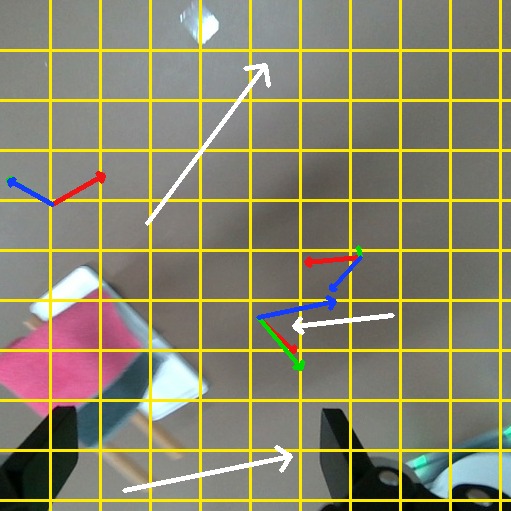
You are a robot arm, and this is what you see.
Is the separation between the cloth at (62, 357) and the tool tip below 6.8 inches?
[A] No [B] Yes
[A] No
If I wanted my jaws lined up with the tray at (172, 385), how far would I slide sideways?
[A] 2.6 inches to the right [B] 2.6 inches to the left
[B] 2.6 inches to the left
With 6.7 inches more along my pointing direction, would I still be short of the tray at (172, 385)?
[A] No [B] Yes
[B] Yes
